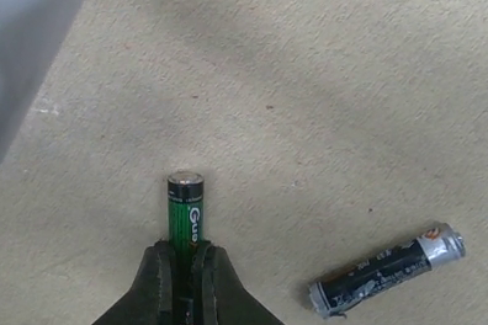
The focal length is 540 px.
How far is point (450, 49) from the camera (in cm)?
13.4
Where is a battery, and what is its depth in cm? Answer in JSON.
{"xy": [351, 284], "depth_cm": 14.7}
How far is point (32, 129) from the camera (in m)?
0.148
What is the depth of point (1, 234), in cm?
15.8
